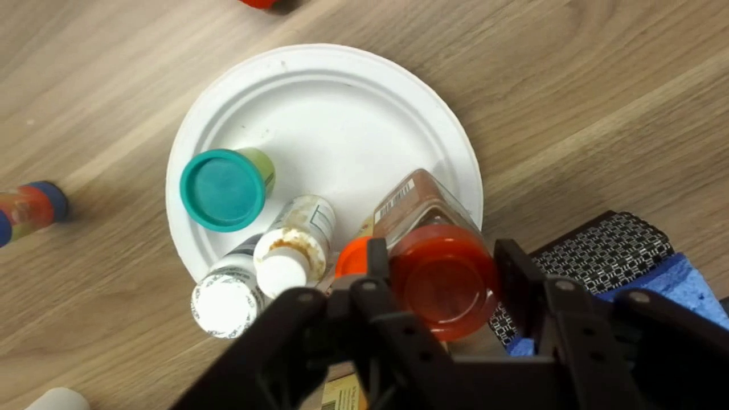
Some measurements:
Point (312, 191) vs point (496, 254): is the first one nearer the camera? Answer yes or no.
No.
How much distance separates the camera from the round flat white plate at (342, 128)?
~28.9 centimeters.
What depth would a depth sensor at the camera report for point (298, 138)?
~29.3 centimeters.
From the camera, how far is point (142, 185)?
~31.1 centimeters.
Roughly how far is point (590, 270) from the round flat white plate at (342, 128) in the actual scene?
~18.2 centimeters.
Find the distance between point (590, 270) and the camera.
~25.3 centimeters.
